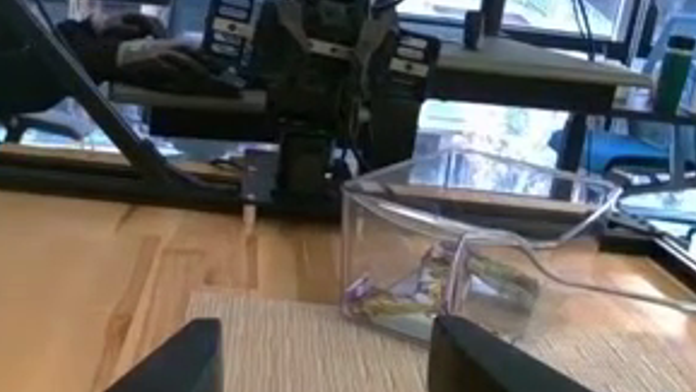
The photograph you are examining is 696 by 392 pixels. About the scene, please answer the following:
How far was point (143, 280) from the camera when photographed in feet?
1.958

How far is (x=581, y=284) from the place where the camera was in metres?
0.724

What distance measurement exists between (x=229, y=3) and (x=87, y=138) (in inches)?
11.57

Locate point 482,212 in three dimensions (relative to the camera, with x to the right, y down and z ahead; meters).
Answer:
(0.142, 0.019, 0.866)

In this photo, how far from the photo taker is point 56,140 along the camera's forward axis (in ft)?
2.699

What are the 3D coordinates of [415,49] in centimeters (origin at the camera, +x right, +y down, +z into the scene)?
(5.1, -11.6, 63.5)

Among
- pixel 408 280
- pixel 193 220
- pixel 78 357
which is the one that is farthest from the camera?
pixel 193 220

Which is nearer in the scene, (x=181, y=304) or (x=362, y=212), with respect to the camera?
(x=181, y=304)

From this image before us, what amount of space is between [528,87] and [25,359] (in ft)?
2.867

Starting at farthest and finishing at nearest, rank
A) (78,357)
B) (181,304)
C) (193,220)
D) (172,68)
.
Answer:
(172,68), (193,220), (181,304), (78,357)

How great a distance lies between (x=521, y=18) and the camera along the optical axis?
3.650m

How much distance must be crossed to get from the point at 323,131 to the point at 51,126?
0.297 metres

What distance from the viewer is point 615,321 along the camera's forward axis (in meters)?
0.672

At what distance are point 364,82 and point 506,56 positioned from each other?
66.6cm

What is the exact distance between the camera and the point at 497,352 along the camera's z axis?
93 mm

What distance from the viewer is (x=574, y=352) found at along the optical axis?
59.7 centimetres

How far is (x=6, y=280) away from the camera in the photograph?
1.830ft

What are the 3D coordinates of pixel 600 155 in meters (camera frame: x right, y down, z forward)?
(1.045, -0.170, 3.430)

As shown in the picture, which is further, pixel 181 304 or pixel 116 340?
pixel 181 304

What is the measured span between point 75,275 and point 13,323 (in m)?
0.091

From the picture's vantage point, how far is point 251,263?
67.1 cm

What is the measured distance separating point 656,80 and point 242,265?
2165 millimetres
